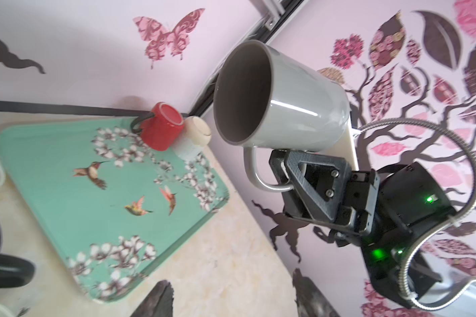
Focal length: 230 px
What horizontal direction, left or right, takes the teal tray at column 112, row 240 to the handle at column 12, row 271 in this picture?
left
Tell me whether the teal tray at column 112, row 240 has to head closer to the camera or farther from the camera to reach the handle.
closer
